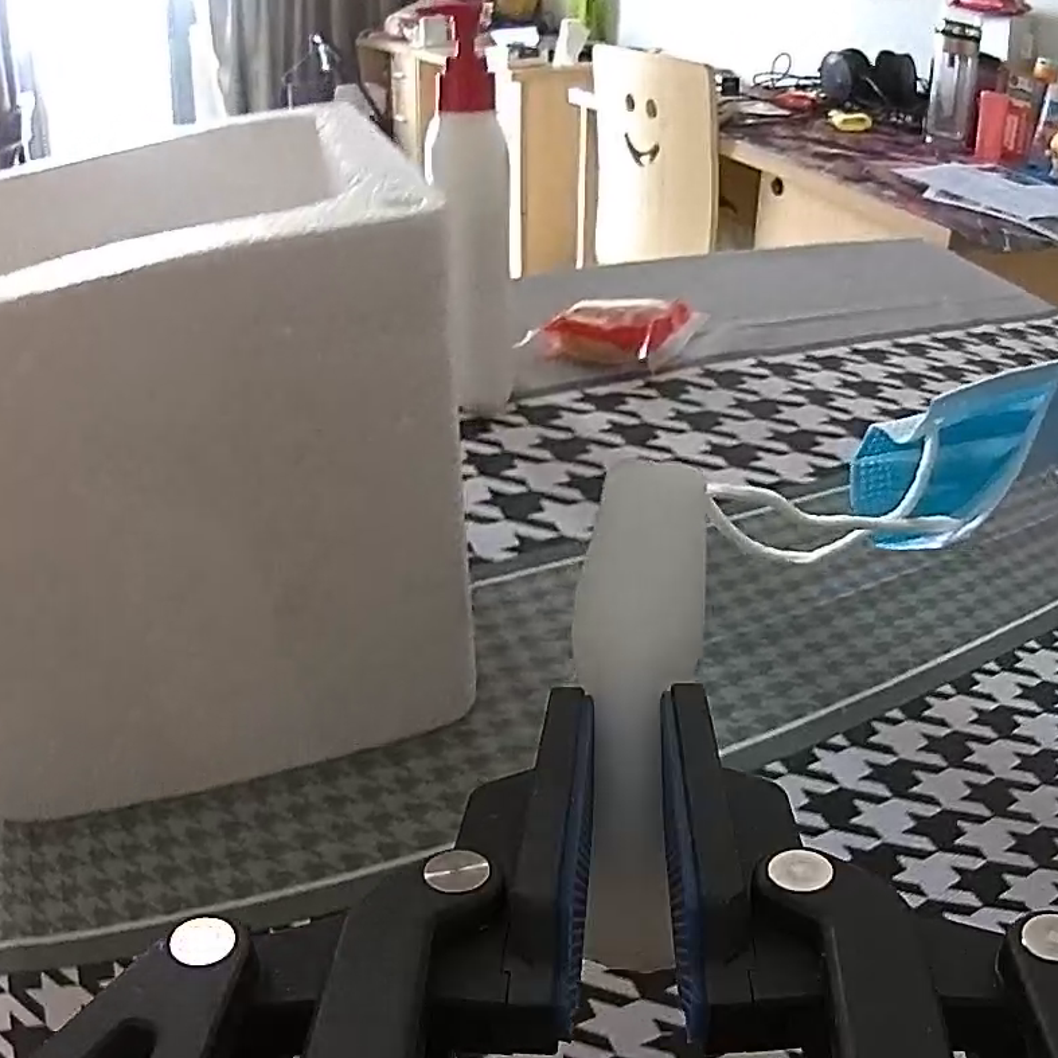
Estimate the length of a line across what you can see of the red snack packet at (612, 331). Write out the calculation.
Actual span ≈ 8.6 cm
Opposite edges: (538, 328), (691, 336)
Span in pixels = sqrt((691 - 538)^2 + (336 - 328)^2) = 153 px
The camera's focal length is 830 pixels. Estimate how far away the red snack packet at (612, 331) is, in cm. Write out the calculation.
Distance = focal length * actual span / span in pixels = 830 * 8.6 / 153 = 46.7 cm
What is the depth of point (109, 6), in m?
2.585
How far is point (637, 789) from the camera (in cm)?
11.6
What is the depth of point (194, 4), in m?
2.788
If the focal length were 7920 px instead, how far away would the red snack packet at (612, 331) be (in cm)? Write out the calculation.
Distance = focal length * actual span / span in pixels = 7920 * 8.6 / 153 = 445.2 cm
